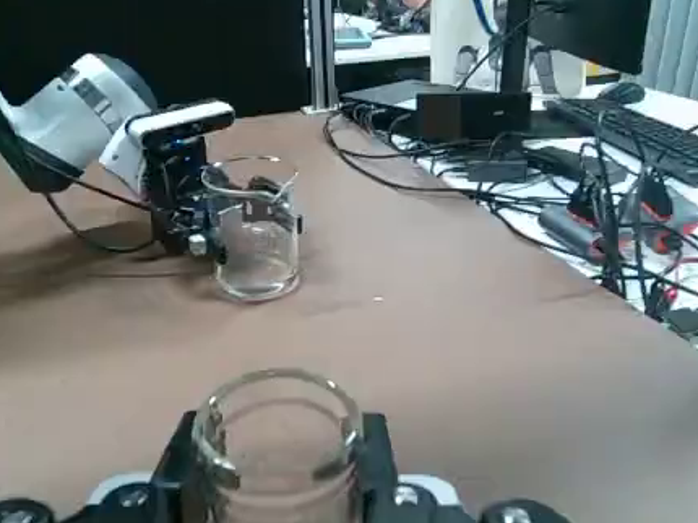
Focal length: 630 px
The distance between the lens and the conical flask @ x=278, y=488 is 132 mm.
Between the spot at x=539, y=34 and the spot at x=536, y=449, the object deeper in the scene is the spot at x=539, y=34.
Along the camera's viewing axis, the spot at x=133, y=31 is 1143 mm out.
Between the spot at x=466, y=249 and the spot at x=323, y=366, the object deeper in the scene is the spot at x=466, y=249.
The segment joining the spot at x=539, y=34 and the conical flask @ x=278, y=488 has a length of 1191 mm.
